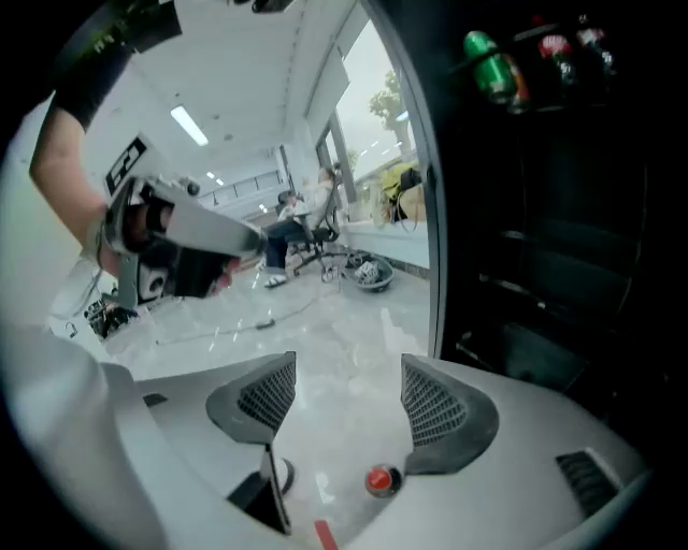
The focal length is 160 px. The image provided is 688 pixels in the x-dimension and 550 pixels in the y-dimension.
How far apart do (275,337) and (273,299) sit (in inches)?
23.30

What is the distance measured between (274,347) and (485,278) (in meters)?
0.912

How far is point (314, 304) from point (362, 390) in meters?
0.723

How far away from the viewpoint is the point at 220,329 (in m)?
1.047

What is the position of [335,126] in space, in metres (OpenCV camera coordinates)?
(-0.151, -2.036, 1.768)

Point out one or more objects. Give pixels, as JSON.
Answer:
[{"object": "cap", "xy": [380, 479]}, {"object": "dark fridge", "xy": [559, 215]}]

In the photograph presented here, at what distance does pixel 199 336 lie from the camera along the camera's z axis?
3.231ft

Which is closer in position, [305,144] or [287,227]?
[287,227]

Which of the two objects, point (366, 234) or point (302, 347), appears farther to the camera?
point (366, 234)

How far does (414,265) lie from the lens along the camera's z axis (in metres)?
1.123

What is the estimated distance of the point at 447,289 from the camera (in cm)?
23.0

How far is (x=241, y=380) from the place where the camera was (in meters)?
0.064

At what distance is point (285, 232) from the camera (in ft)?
5.008

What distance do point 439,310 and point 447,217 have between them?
0.156m

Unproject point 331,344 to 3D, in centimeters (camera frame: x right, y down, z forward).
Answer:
(-7.2, 33.0, 73.4)

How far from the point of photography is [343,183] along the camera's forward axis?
6.855 feet

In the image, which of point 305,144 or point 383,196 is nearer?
point 383,196

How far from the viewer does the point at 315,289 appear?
54.05 inches
